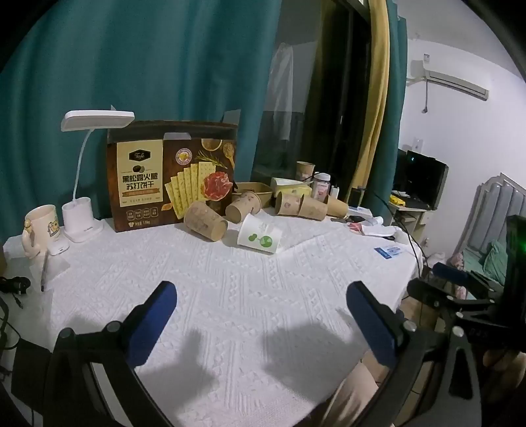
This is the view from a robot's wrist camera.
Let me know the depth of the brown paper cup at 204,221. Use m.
0.429 meters

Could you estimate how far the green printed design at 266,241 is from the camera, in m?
0.409 meters

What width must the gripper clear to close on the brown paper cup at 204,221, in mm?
63 millimeters

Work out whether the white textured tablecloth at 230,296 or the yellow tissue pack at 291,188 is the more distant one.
the yellow tissue pack

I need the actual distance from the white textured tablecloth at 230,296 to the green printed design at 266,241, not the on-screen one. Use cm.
14.3 centimeters

